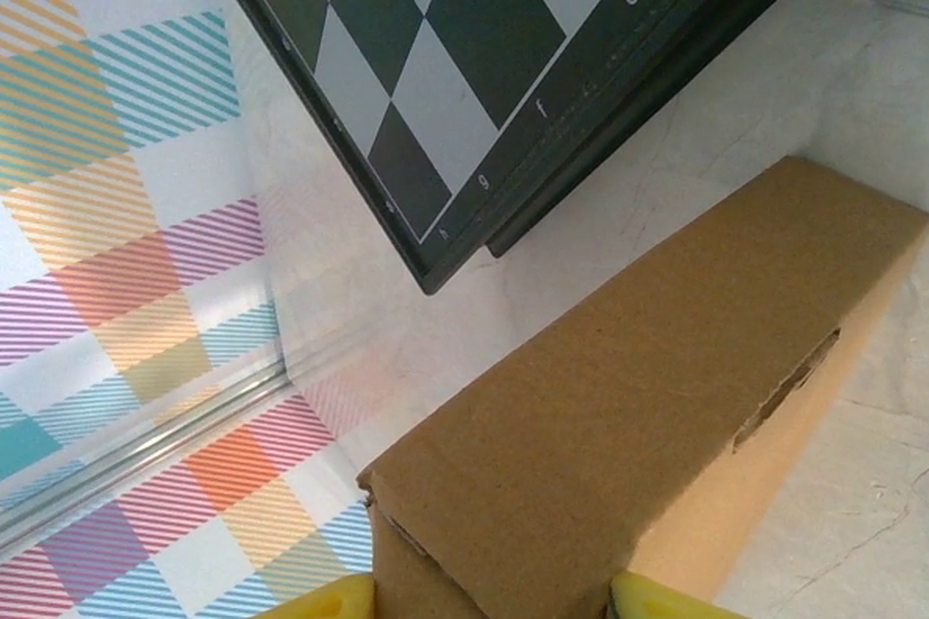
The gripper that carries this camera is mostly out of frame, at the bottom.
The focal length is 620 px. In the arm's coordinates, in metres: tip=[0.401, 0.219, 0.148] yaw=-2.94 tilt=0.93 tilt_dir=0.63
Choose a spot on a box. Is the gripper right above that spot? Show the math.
Box: pixel (646, 405)
Spot straight below the gripper: (830, 328)
Offset right in the image ≈ -0.006 m
Offset up in the image ≈ 0.011 m (measured parallel to the ground, though from here the point appears below the landing spot)
Image right, in the arm's axes = (cos(yaw), sin(yaw)) = (cos(-2.94), sin(-2.94)) = (-0.980, -0.200)
Image up, in the arm's axes = (-sin(yaw), cos(yaw)) = (0.200, -0.980)
Move = offset right · image right + offset up · image up = -0.006 · (-0.980, -0.200) + 0.011 · (0.200, -0.980) = (0.008, -0.010) m
New position = tip + move = (0.401, 0.219) + (0.008, -0.010) = (0.409, 0.209) m
Length of the move = √(0.008² + (-0.010)²) = 0.013 m
Lined up (within 0.02 m)? 0.013 < 0.02, so yes
